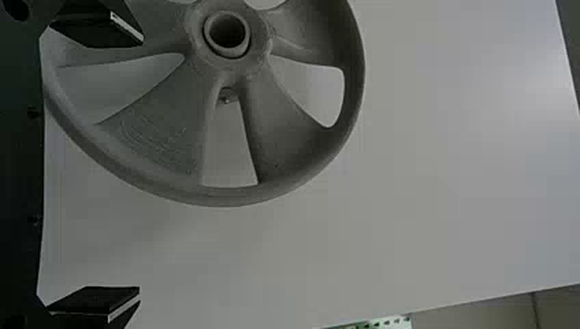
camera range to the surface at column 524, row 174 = 455 millimetres
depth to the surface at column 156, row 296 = 306 millimetres
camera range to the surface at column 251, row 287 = 332 millimetres
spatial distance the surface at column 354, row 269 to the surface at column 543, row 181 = 351 millimetres
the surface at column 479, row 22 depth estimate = 483 millimetres
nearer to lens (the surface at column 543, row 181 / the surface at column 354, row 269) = The surface at column 354, row 269
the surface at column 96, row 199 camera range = 306 millimetres
